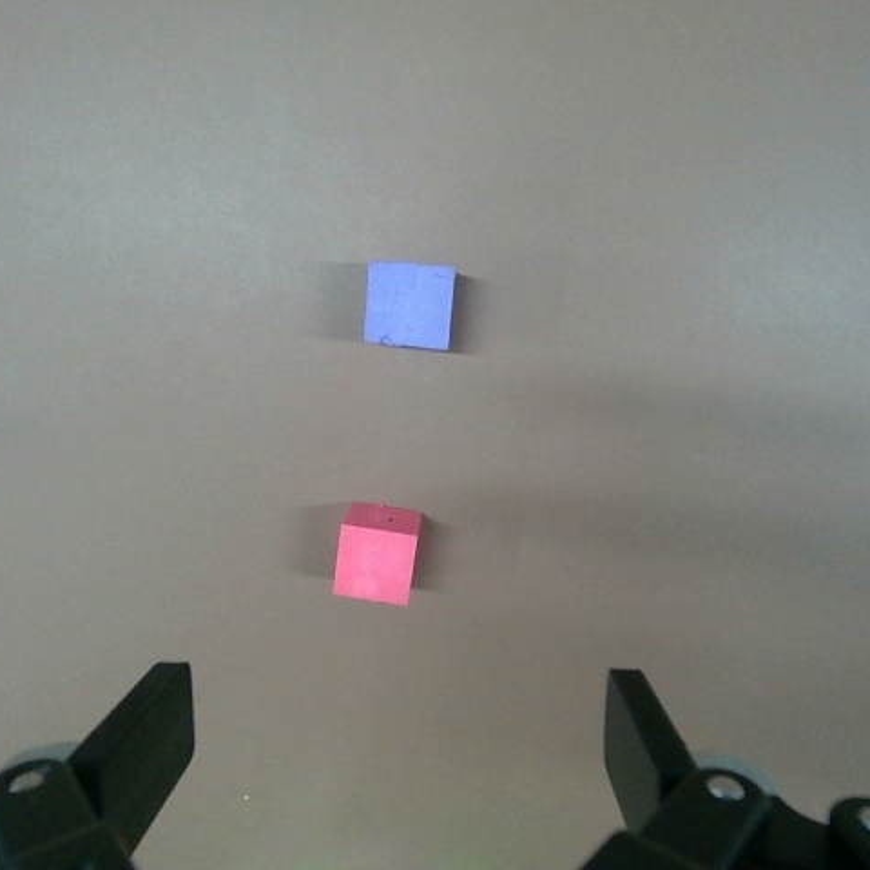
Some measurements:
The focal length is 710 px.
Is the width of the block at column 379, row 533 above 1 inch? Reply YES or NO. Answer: YES
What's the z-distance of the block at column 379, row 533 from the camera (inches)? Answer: 21 inches
